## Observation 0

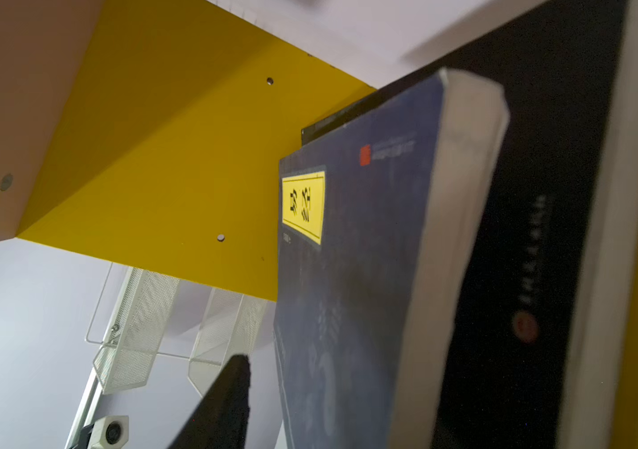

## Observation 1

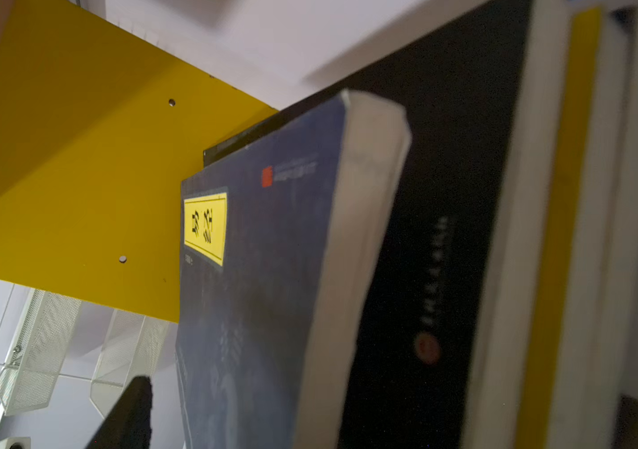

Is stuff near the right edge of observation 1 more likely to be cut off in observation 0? yes
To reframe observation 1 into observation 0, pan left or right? left
